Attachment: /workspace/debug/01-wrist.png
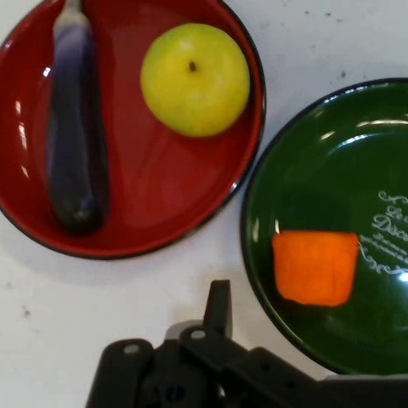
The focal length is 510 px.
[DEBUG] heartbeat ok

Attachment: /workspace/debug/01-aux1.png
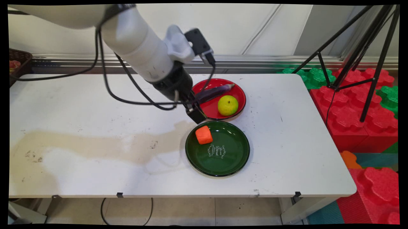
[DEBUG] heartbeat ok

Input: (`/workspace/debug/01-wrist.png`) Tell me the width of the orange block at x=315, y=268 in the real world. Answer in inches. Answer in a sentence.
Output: The true width of the orange block at x=315, y=268 is 2.2 in.
